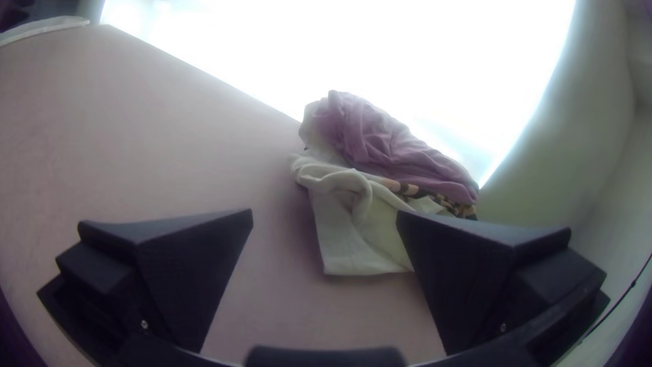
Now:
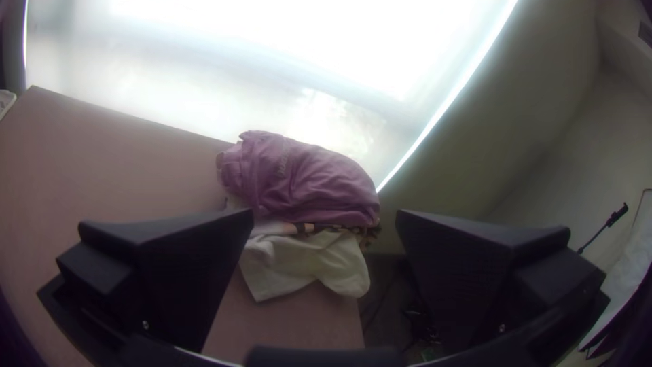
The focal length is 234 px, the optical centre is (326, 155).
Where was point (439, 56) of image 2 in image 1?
[506, 87]
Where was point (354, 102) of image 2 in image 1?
[431, 124]
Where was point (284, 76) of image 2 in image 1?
[370, 83]
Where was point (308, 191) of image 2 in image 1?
[410, 151]
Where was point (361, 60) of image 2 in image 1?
[441, 81]
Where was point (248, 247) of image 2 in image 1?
[345, 175]
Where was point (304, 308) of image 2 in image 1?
[390, 303]
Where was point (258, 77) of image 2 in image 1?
[345, 78]
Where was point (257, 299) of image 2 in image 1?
[328, 271]
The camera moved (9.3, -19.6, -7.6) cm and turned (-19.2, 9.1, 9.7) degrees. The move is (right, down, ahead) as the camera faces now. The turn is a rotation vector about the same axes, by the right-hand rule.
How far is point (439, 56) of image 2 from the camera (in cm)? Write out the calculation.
In image 1: (506, 87)
Lens distortion: too large to triangulate
Depth ≈ 61.1 cm
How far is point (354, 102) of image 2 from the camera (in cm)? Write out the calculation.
In image 1: (431, 124)
Lens distortion: too large to triangulate
Depth ≈ 70.3 cm
